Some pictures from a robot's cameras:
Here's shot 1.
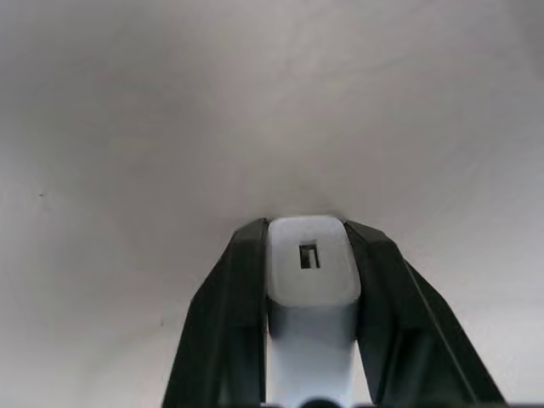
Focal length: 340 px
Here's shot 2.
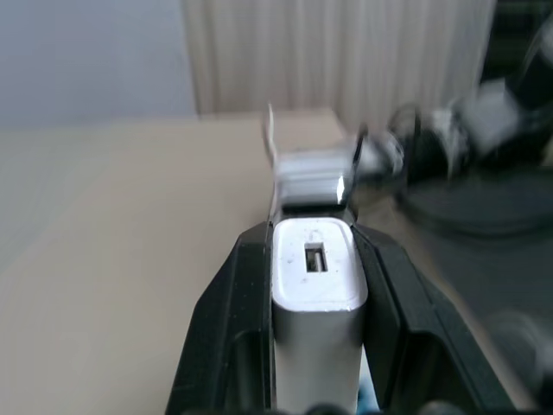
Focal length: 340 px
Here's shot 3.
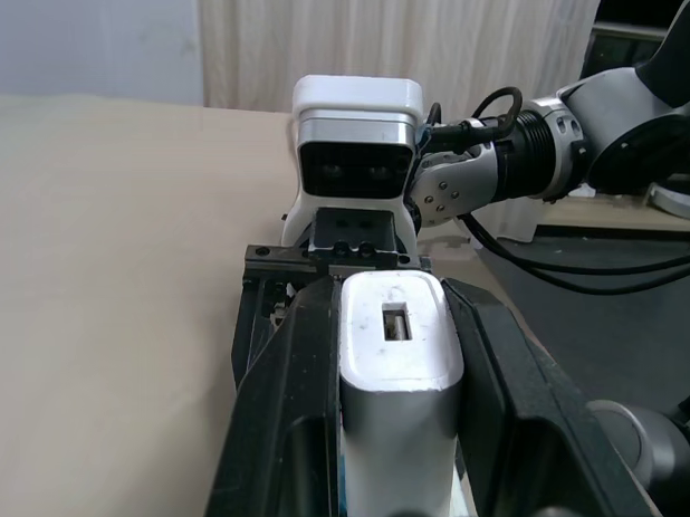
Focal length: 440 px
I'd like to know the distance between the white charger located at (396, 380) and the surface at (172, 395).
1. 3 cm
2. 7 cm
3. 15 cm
3.
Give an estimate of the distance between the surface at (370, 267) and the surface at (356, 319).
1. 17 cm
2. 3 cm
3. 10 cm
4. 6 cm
3.
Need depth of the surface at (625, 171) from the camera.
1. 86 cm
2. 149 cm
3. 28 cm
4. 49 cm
3.
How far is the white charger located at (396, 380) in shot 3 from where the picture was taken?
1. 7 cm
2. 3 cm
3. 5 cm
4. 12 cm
1.
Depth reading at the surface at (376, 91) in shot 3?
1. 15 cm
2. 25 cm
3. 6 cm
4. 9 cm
1.
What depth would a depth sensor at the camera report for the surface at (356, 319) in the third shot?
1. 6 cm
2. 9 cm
2.
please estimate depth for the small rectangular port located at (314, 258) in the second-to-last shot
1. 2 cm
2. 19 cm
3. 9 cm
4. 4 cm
3.
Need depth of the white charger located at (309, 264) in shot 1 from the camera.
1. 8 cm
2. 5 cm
1.
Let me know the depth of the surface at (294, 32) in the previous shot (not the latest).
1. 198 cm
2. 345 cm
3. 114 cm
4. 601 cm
3.
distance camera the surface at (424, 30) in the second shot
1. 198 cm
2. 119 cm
2.
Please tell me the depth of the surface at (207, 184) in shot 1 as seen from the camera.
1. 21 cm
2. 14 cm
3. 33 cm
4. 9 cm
4.
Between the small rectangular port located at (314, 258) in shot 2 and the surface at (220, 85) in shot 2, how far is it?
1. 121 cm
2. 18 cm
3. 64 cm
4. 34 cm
1.
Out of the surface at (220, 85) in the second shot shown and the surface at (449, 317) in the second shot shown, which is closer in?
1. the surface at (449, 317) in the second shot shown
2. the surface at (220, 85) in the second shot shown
1.
